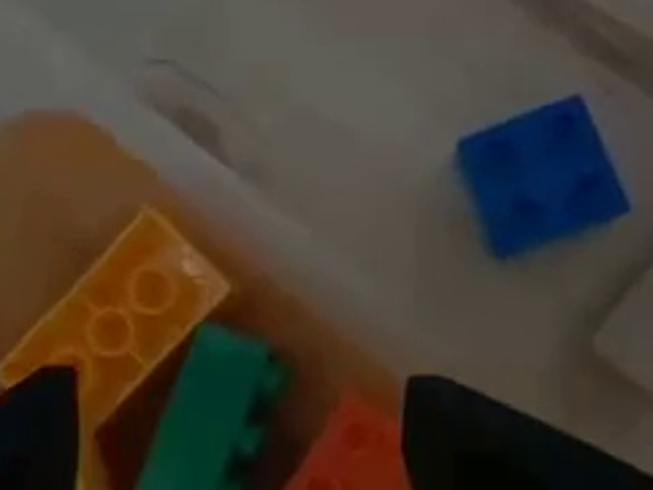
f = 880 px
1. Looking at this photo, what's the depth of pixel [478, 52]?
25.4 cm
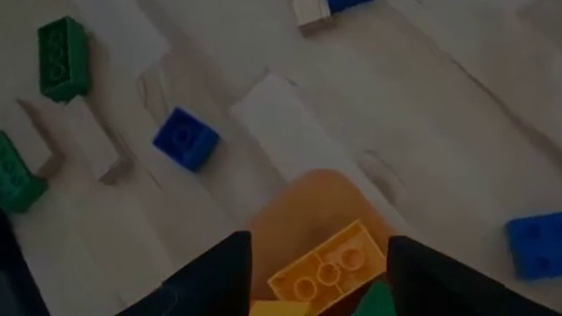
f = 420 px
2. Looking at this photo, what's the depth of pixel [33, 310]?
31.3 cm
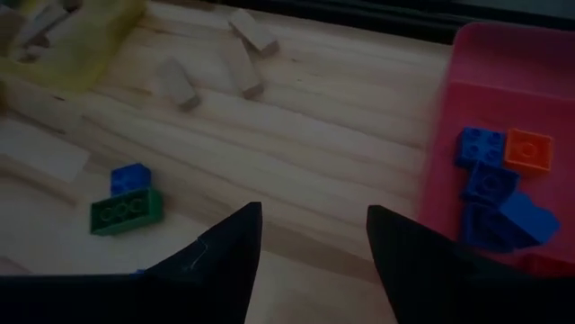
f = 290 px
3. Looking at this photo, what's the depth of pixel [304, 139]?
30.6 cm
